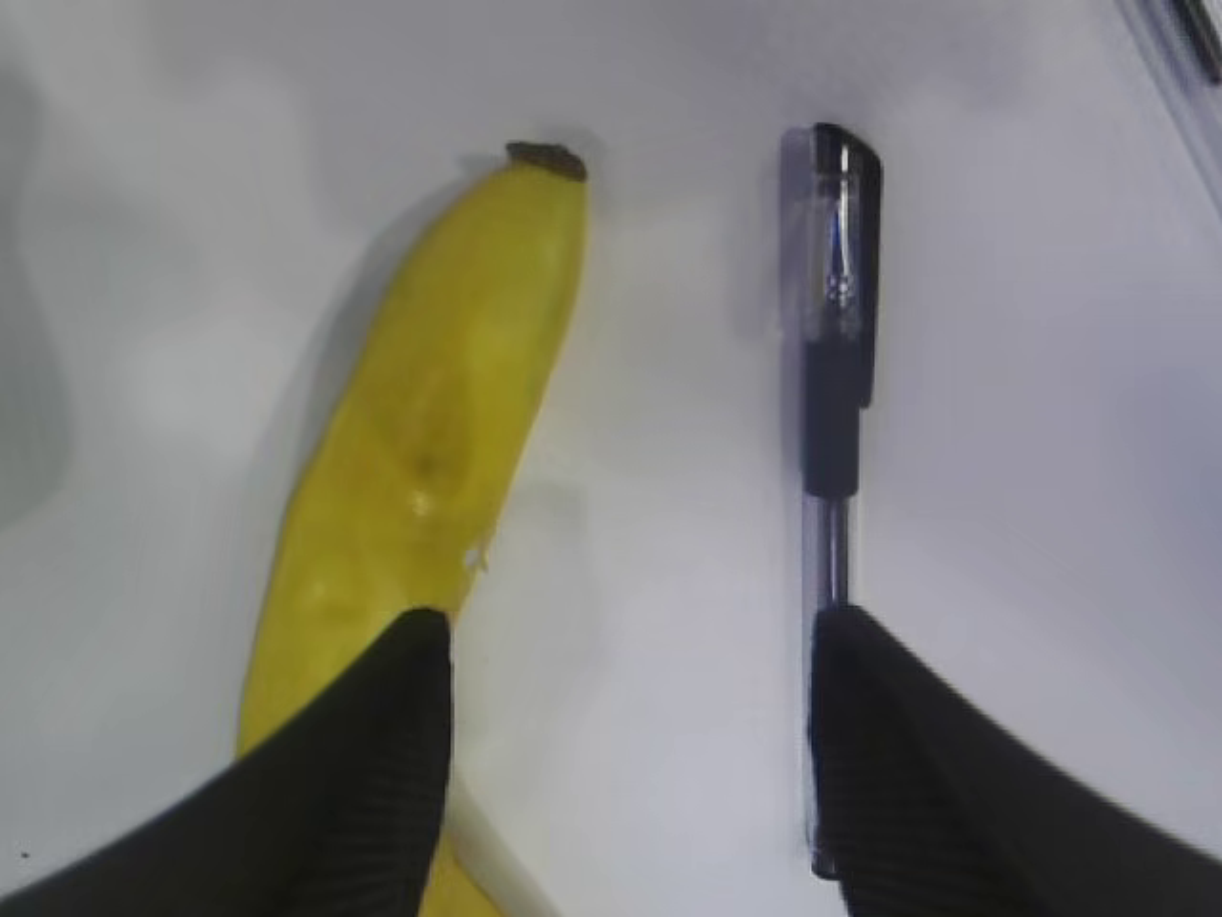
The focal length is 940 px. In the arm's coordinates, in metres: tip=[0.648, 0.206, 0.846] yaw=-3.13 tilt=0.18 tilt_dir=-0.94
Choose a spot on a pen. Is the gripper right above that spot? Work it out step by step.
Pen: at (833, 383)
Where the gripper would land: (662, 509)
Gap right in the image ≈ 0.032 m
Gap up in the image ≈ 0.028 m
Image right, in the arm's axes = (cos(yaw), sin(yaw)) = (cos(-3.13), sin(-3.13)) = (-1.000, -0.012)
Image up, in the arm's axes = (-sin(yaw), cos(yaw)) = (0.012, -1.000)
Move = gap right × image right + gap up × image up = 0.032 × (-1.000, -0.012) + 0.028 × (0.012, -1.000) = (-0.032, -0.028) m
New position = tip + move = (0.648, 0.206) + (-0.032, -0.028) = (0.616, 0.178) m
Length of the move = √((-0.032)² + (-0.028)²) = 0.043 m
Lined up (within 0.02 m)? 0.043 ≥ 0.02, so no
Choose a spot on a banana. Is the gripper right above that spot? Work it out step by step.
Banana: at (430, 440)
Where the gripper would land: (662, 509)
Gap right in the image ≈ -0.036 m
Gap up in the image ≈ 0.021 m
Image right, in the arm's axes = (cos(yaw), sin(yaw)) = (cos(-3.13), sin(-3.13)) = (-1.000, -0.012)
Image up, in the arm's axes = (-sin(yaw), cos(yaw)) = (0.012, -1.000)
Move = gap right × image right + gap up × image up = -0.036 × (-1.000, -0.012) + 0.021 × (0.012, -1.000) = (0.036, -0.021) m
New position = tip + move = (0.648, 0.206) + (0.036, -0.021) = (0.684, 0.185) m
Length of the move = √(0.036² + (-0.021)²) = 0.042 m
Lined up (within 0.02 m)? 0.042 ≥ 0.02, so no
